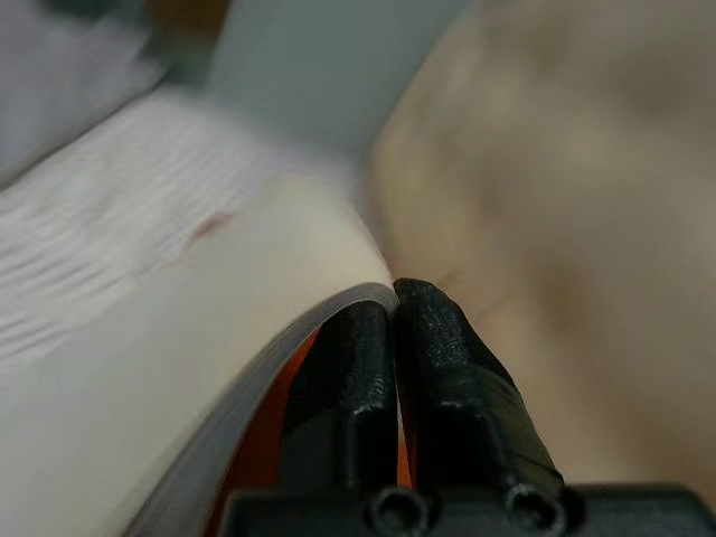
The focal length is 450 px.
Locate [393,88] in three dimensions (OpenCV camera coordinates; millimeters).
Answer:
(71, -333, 860)

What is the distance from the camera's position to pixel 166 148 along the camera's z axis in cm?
60.4

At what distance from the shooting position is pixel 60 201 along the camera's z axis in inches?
16.85

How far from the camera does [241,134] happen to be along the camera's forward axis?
0.766 meters

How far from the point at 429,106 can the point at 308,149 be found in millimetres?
247

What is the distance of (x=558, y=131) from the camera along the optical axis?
0.421m

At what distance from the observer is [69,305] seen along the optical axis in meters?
0.342

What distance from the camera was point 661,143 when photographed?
1.032 ft

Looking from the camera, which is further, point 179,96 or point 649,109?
point 179,96

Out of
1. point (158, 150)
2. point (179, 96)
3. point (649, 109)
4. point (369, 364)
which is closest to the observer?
point (369, 364)

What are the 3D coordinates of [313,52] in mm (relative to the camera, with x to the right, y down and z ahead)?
(-77, -383, 816)

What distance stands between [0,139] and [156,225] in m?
0.155

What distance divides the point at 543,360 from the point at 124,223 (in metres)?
0.405

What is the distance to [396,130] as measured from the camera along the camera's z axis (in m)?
0.853

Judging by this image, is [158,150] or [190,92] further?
[190,92]

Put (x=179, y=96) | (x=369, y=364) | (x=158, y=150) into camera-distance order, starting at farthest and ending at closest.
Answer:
(x=179, y=96) → (x=158, y=150) → (x=369, y=364)

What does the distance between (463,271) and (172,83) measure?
0.607m

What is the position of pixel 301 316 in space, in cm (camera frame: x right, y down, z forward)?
(-0.9, 0.9, 7.7)

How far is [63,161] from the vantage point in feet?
1.556

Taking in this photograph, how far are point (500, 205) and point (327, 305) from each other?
41.6 centimetres

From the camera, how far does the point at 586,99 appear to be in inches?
15.98

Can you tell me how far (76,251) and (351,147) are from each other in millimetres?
612

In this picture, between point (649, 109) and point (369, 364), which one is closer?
point (369, 364)
